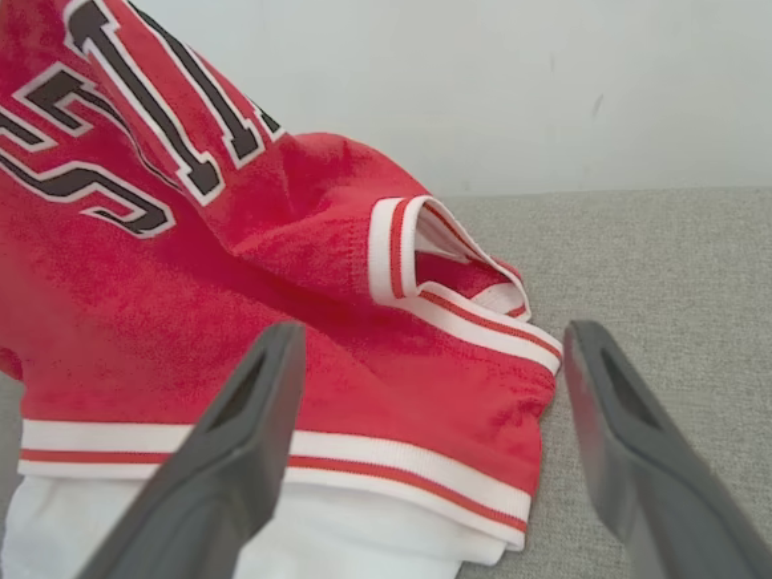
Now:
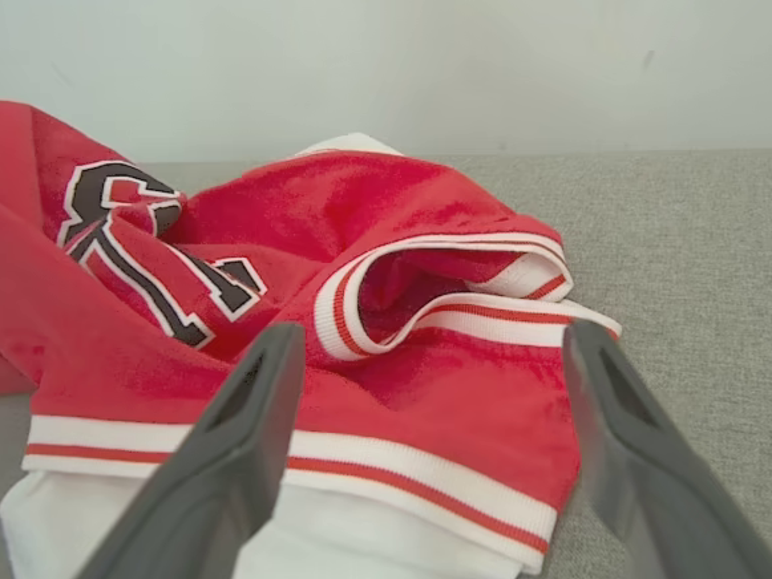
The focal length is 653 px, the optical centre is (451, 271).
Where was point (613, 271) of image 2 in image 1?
[558, 298]
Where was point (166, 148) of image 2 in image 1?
hidden
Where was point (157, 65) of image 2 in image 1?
hidden
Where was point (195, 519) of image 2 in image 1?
on the gripper
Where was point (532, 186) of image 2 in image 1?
[489, 224]
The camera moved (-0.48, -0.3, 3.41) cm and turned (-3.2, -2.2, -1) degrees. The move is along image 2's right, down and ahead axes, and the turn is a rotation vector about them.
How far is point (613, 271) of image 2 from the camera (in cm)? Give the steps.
Same point in image 1: (558, 298)
Lens distortion: small
With the camera's turn undone = (558, 298) rotated by (3.2, 2.2, 1) degrees = (584, 264)
Parallax in x = 584 - 613 = -29 px
Pixels from centre = 584 - 451 = 133 px
Depth = (focal length * move right - pixels from centre * move ahead) / parallax = (653 * (-0.48) - 133 * 3.41) / (-29) = (-313.44 - 453.53) / (-29) = -766.97 / (-29) = 26.4 cm
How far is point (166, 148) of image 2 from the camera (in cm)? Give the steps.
Same point in image 1: hidden, so can't triangulate
Estimated depth ≈ 66.5 cm
